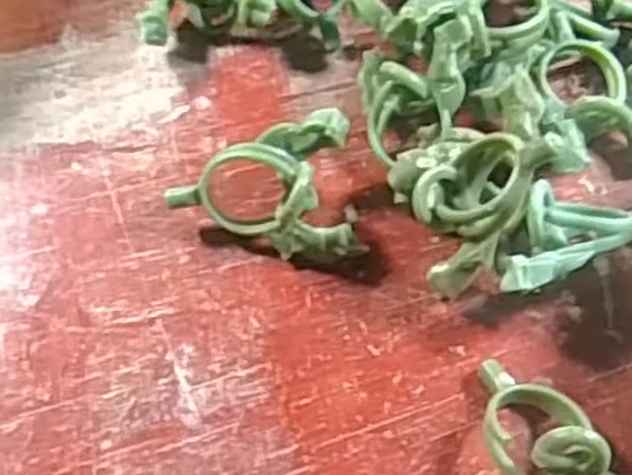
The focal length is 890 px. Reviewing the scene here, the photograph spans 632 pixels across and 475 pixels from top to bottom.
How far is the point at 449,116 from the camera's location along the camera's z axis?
0.226 m

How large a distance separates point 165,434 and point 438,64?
11.1 centimetres

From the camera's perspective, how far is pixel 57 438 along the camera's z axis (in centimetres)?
21.0

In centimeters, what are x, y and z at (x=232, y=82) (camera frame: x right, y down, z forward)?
(-2.3, -4.4, 25.4)

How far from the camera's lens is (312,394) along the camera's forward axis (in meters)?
0.212

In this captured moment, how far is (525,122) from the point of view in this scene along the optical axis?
216 mm

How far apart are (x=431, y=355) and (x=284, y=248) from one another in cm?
4.5

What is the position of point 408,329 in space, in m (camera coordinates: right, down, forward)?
(0.023, 0.022, 0.218)

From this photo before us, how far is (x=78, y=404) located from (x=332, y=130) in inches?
3.44

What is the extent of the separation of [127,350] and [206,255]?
0.098ft

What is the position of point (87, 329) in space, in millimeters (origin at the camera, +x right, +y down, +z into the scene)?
(-54, 22, 222)

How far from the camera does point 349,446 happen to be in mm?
206

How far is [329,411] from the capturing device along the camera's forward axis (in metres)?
0.209

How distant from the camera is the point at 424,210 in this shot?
208mm

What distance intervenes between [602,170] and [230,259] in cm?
10.2

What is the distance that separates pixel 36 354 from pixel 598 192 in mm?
147

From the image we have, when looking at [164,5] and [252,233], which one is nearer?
[252,233]

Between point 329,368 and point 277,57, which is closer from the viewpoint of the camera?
point 329,368

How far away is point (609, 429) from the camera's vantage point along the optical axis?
0.204 m

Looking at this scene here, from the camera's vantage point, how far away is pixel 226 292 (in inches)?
8.86
